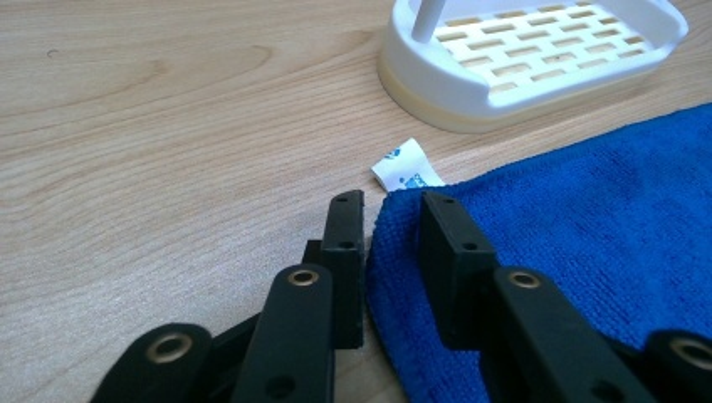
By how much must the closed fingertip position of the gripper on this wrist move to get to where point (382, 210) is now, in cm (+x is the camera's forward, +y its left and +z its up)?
(-1.3, 0.3, 0.5)

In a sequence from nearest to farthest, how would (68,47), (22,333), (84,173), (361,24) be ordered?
(22,333)
(84,173)
(68,47)
(361,24)

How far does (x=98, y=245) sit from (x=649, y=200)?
0.19 metres

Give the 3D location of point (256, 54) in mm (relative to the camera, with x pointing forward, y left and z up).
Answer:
(151, 42, 61)

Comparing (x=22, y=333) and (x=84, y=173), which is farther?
(x=84, y=173)

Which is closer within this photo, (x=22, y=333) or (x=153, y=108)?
(x=22, y=333)

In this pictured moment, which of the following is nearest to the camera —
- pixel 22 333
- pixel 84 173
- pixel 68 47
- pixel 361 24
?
pixel 22 333

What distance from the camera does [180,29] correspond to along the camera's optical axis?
15.1 centimetres

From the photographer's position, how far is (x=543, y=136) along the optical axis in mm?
158

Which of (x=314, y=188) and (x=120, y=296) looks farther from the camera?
(x=314, y=188)

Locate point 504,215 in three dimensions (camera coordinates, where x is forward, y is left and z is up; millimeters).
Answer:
(113, -46, -4)

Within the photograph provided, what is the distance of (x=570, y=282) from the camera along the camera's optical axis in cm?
10.1

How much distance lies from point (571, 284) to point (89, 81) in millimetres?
170

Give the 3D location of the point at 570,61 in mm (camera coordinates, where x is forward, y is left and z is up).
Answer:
(170, -100, 66)

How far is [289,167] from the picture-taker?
12.5 cm

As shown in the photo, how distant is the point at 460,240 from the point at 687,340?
0.04 m

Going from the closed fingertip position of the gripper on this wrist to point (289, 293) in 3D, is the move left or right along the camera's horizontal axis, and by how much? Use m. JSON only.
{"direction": "left", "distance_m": 0.021}

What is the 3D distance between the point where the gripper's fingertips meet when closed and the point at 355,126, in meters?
0.05

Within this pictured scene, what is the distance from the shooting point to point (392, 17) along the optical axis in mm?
140

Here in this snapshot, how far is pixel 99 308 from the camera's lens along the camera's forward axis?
92 millimetres

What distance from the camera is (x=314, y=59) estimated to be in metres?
0.16

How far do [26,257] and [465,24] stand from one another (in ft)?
0.61

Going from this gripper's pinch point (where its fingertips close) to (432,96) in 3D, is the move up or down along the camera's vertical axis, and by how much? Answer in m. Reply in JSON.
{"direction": "up", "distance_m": 0.047}

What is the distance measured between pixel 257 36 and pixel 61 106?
0.08 m

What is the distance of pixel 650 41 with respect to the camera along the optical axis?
19.2cm

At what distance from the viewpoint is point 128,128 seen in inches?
4.75

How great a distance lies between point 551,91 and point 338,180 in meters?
0.10
